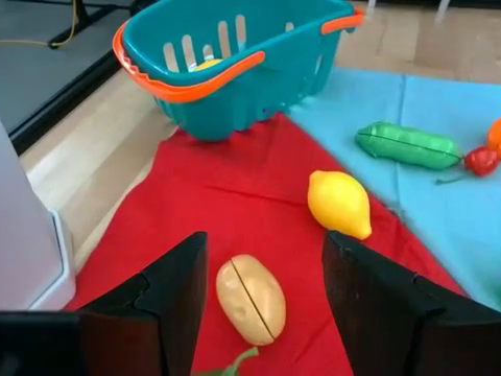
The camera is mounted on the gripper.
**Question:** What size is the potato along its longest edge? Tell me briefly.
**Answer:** 52 millimetres.

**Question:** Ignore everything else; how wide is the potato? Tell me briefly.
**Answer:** Something like 36 millimetres.

